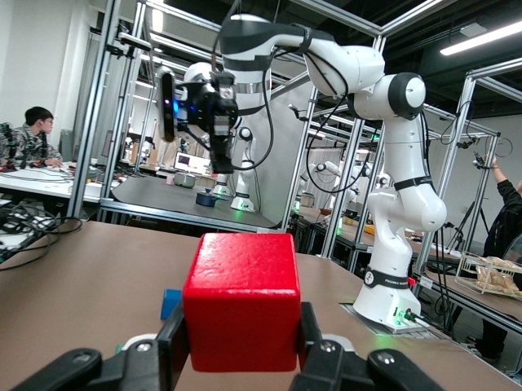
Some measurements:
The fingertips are 27.3cm off the table.
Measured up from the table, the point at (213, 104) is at 44.9cm.
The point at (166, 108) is 42.8cm above the table.
